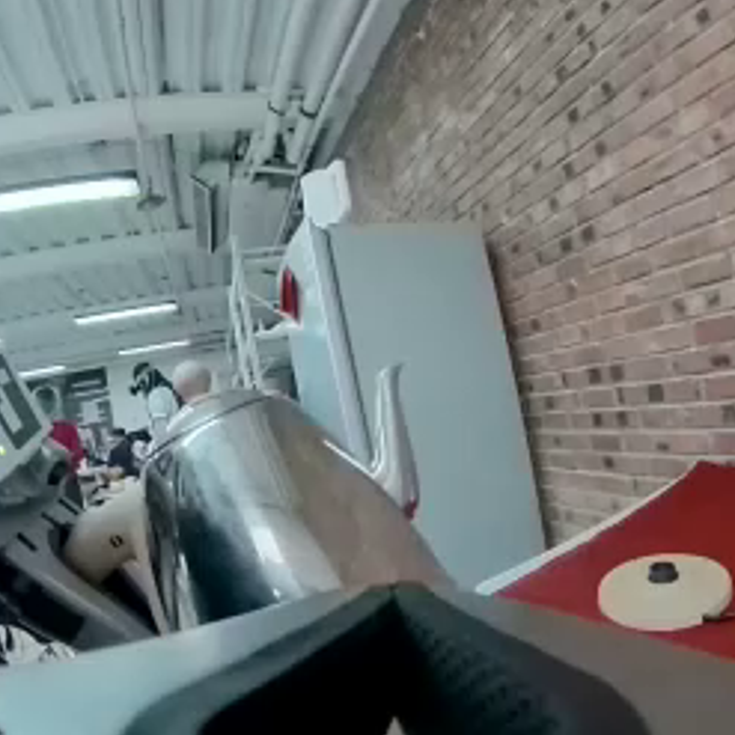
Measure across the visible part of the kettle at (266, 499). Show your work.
Real size ≈ 15.4 cm
Opposite edges: (143, 520), (416, 474)
Size in the image = √((416 - 143)² + (520 - 474)²) = 277 px
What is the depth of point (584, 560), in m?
0.605
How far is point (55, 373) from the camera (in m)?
3.878
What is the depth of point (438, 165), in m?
1.600
